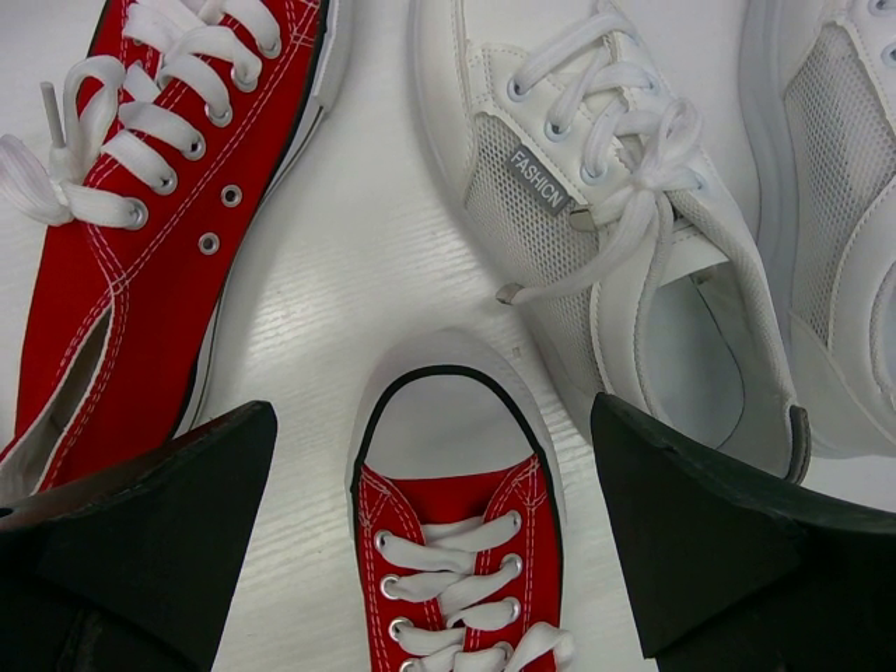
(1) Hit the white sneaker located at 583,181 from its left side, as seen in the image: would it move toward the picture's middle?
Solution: no
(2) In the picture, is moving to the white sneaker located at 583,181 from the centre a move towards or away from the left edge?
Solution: away from
